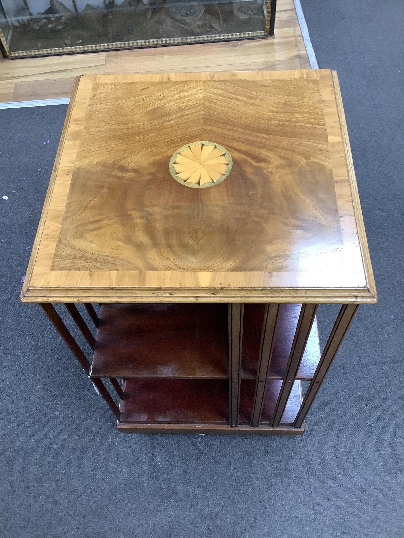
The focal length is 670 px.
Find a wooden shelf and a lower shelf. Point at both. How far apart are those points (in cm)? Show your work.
Wooden shelf: at (191, 343), depth ≈ 139.8 cm
Lower shelf: at (199, 402), depth ≈ 159.1 cm
Difference in the image plane ≈ 16.3 cm
Depth difference = 159.1 − 139.8 = 19.3 cm
Distance = √(difference in the image plane² + depth difference²) = √(16.3² + 19.3²) = 25.3 cm
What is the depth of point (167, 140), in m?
1.341
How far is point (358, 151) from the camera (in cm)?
211.6
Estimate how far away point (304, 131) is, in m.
1.333
